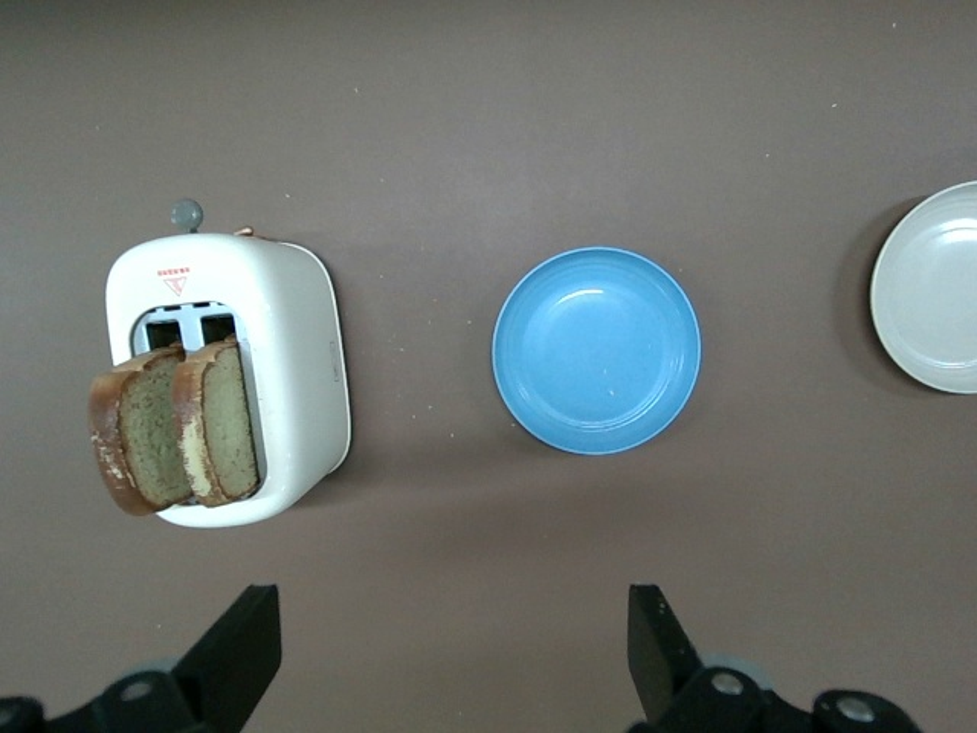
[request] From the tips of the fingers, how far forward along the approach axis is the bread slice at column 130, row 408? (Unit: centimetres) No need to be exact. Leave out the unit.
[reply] 21
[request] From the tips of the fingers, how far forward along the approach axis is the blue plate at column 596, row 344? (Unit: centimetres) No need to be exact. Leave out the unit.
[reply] 42
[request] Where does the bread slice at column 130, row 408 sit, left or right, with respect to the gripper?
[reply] left
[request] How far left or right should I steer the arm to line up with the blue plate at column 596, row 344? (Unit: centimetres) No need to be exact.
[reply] right by 11
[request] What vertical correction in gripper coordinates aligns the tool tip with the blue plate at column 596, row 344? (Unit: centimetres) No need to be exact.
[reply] up by 5
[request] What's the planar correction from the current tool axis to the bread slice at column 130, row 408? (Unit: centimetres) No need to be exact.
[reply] left by 22 and up by 2
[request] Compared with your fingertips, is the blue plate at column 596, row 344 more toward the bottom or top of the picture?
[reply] top
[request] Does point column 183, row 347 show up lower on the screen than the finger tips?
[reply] no
